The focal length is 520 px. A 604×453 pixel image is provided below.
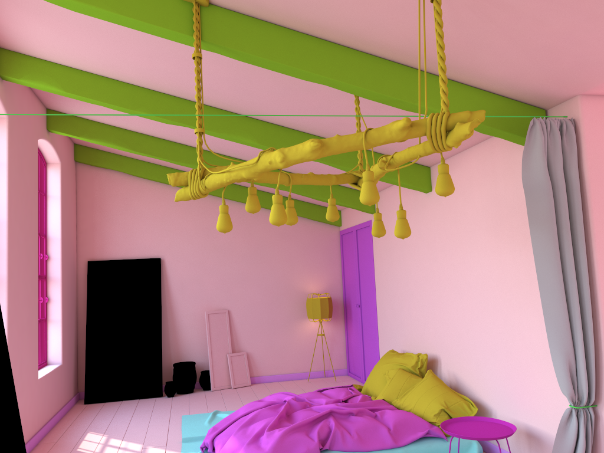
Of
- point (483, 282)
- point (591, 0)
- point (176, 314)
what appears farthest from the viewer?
point (176, 314)

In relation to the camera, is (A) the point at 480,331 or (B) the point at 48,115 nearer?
(A) the point at 480,331

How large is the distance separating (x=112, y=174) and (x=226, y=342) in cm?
340

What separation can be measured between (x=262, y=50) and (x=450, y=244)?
304 cm

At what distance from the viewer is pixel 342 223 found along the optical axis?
937 cm

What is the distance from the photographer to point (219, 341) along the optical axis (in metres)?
8.72

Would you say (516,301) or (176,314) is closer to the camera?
(516,301)

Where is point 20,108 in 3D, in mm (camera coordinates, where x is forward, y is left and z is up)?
(5764, 3104, 1370)

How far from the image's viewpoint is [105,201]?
8.70 meters

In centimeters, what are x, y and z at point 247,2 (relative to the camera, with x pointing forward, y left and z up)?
(343, 36, 151)

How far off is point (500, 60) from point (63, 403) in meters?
7.06

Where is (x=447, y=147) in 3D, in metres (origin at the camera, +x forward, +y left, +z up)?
(2.66, -0.74, 0.43)

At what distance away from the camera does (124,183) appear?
880 cm

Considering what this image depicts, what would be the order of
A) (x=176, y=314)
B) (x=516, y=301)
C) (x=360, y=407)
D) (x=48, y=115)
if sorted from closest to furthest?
(x=516, y=301), (x=360, y=407), (x=48, y=115), (x=176, y=314)

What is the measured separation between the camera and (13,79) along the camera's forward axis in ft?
16.8

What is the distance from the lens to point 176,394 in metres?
8.31

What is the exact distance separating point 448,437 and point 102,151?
6831mm

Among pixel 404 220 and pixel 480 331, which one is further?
pixel 480 331

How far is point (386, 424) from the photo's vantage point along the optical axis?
194 inches

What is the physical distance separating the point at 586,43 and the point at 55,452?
6.13 m

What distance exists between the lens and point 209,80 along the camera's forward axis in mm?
4833

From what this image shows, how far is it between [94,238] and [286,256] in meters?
3.23

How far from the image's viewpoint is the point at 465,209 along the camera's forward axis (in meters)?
5.26
